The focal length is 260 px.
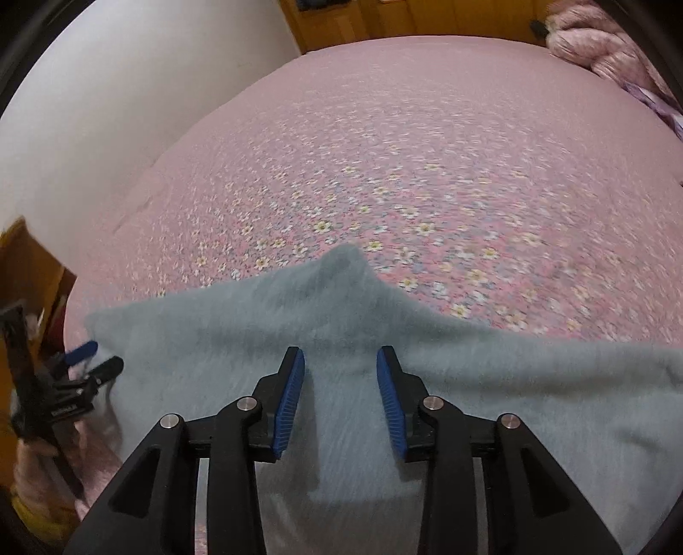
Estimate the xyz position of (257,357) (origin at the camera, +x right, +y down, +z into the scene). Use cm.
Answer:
(-4.7, 3.8, 13.8)

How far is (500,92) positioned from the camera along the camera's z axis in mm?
240

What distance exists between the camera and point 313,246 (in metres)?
0.171

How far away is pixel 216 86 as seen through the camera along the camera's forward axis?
1.361 meters

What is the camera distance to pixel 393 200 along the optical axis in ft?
0.566

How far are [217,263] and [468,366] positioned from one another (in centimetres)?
19.1

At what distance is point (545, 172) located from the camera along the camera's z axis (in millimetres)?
149

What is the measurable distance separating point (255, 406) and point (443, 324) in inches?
3.48

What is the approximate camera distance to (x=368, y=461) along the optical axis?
9.8cm

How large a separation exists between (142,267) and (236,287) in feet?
0.597

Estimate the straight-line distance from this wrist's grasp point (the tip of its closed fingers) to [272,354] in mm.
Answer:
39

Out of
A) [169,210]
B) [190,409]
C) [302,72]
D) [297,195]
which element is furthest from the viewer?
[302,72]

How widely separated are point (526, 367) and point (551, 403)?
0.078 ft

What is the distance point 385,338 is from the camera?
123 mm

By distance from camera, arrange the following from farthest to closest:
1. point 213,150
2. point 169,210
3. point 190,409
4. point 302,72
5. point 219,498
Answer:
point 302,72 > point 213,150 > point 169,210 > point 190,409 > point 219,498

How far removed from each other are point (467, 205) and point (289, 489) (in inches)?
7.63

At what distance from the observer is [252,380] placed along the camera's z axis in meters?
0.132

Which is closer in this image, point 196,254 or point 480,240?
point 480,240

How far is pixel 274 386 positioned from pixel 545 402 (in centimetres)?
11.9

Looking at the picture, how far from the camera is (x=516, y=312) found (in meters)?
0.112

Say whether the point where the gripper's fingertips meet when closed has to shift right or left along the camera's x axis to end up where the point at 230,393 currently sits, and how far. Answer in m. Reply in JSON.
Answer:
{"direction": "left", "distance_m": 0.064}

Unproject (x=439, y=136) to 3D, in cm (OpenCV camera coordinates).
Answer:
(9.0, -14.1, 20.2)

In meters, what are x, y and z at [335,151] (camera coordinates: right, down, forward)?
(-0.006, -0.132, 0.229)

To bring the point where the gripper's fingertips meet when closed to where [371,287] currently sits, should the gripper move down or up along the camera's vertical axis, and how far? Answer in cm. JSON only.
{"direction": "up", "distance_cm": 3.7}

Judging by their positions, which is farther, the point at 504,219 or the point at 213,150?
the point at 213,150

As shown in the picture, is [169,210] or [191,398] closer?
[191,398]

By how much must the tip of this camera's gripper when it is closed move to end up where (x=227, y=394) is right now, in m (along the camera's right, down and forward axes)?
(-0.066, 0.023, 0.001)
